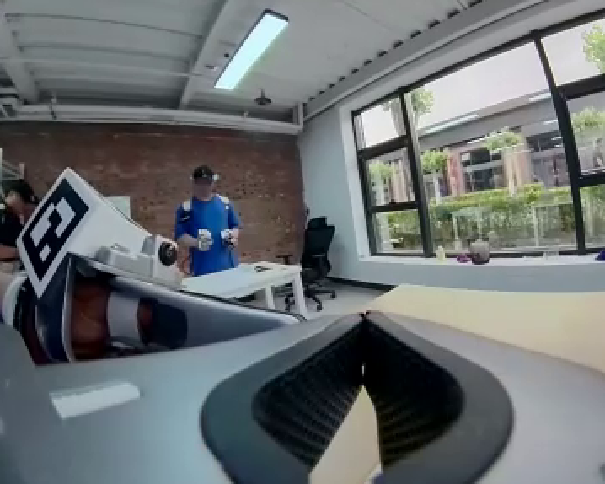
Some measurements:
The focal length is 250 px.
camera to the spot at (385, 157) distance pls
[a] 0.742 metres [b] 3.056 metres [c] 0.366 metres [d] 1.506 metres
[b]
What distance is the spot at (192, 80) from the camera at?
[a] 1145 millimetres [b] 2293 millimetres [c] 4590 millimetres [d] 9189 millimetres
[b]
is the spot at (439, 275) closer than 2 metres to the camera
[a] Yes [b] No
[b]
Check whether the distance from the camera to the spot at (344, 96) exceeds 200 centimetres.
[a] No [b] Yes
[b]
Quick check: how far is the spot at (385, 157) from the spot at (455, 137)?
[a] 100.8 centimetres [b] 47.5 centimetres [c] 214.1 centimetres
[a]
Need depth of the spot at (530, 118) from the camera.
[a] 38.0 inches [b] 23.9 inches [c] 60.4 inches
[c]
